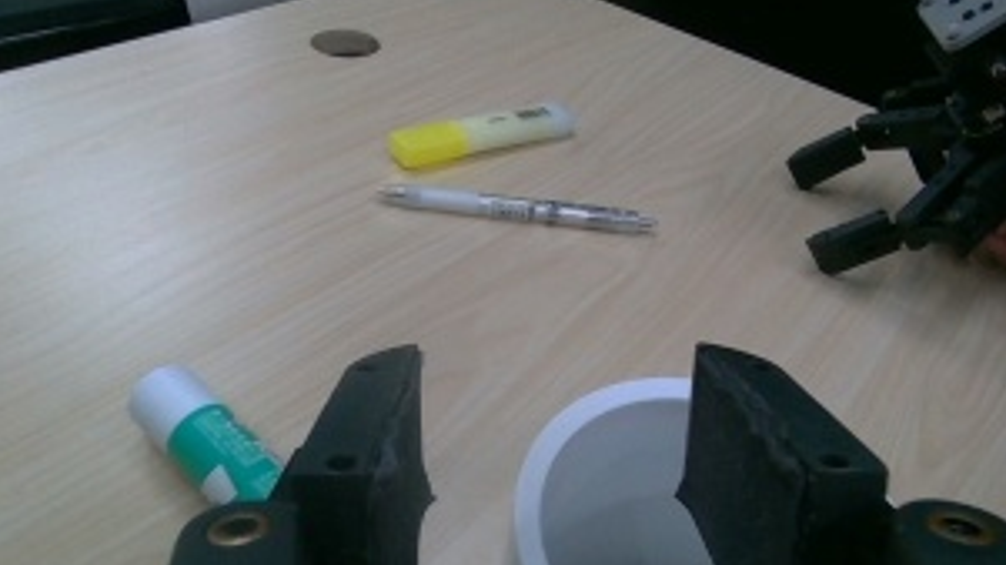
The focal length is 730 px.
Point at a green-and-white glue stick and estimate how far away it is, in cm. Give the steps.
Location: (225, 459)
Opposite edges: (177, 464), (229, 412)
Size in the image = sqrt((229 - 177)^2 + (464 - 412)^2) = 74 px
Real size ≈ 2.4 cm
Distance from the camera = focal length * real size / size in the image = 730 * 2.4 / 74 = 23.7 cm
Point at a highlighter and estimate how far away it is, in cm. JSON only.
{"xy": [436, 142], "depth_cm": 40.4}
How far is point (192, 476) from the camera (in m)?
0.24
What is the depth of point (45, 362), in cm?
28.2
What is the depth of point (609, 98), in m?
0.50
